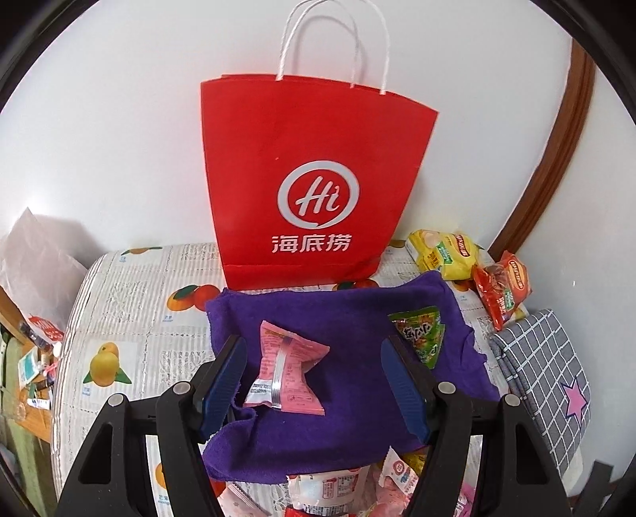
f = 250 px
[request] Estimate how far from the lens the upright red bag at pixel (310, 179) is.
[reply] 22.3 centimeters
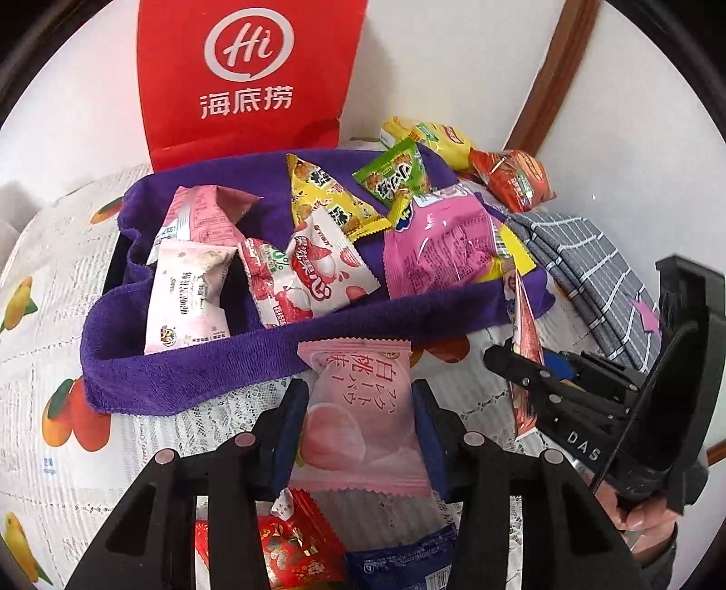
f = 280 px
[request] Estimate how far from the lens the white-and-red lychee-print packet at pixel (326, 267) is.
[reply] 17.8 centimeters
